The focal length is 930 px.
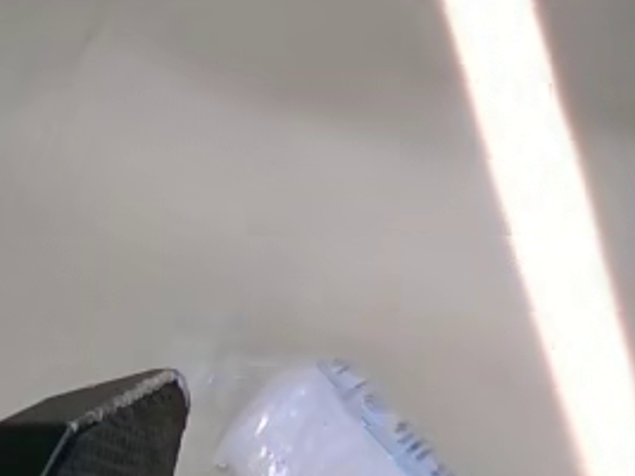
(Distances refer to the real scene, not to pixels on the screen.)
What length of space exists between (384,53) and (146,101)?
59 millimetres

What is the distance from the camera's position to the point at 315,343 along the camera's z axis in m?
0.189

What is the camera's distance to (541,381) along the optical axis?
0.192m

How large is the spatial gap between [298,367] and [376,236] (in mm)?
37

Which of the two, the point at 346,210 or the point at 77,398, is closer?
the point at 77,398

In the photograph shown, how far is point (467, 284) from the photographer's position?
0.202 metres

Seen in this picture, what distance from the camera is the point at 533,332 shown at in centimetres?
19.8

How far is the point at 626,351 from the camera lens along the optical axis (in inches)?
7.80

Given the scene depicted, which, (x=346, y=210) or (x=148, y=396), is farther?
(x=346, y=210)

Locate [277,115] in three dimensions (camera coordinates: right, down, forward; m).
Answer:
(-0.009, -0.027, 0.218)

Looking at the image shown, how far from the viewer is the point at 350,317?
0.634 feet

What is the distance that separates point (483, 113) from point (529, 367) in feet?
0.219

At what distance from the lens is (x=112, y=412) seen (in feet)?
0.265

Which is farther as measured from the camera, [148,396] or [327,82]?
[327,82]

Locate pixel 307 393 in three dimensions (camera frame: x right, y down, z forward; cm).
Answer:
(-0.2, 3.1, 18.1)

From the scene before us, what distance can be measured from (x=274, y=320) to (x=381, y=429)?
3.2 centimetres

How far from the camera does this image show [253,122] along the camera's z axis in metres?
0.215

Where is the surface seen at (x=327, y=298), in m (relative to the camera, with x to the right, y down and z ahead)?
(0.002, 0.013, 0.195)

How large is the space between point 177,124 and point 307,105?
30 millimetres

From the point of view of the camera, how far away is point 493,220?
8.33 inches

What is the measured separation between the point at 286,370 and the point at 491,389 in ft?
0.140
